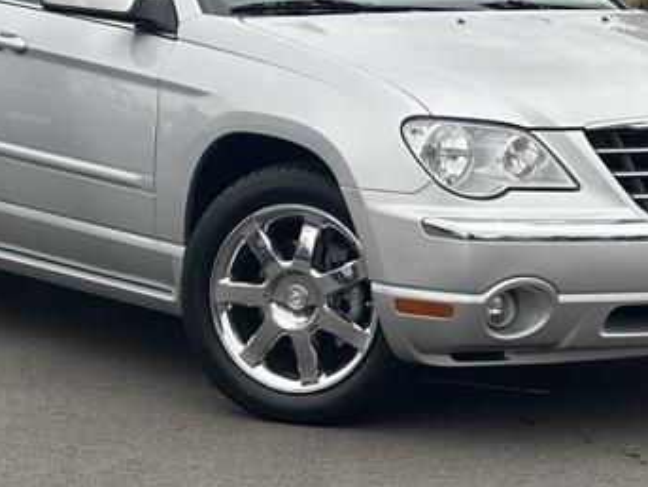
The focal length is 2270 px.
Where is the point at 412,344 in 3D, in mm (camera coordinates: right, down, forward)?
(250, 285, 6410)

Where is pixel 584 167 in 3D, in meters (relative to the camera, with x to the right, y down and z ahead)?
(0.72, -0.21, 6.30)

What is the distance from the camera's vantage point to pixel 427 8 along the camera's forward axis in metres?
7.38

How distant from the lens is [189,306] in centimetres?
691

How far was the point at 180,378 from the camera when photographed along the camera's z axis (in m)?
7.56

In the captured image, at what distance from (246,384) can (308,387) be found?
0.21 meters

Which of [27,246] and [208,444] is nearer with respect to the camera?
[208,444]

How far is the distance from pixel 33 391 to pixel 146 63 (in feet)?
3.70

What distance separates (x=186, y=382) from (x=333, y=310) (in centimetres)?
100

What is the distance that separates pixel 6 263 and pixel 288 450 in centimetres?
181

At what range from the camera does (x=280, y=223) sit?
6804 mm

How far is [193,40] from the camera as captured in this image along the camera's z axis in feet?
23.1

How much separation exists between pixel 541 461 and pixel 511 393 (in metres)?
0.88

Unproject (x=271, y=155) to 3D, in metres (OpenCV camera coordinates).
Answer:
(-0.16, -0.27, 6.99)

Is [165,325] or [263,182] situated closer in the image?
[263,182]

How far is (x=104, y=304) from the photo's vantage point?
895 cm

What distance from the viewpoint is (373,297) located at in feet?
21.1

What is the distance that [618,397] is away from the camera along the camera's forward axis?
7221mm

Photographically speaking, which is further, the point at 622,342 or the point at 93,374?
the point at 93,374

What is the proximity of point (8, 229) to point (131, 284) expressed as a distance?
66cm

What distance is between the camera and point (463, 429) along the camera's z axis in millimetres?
6769
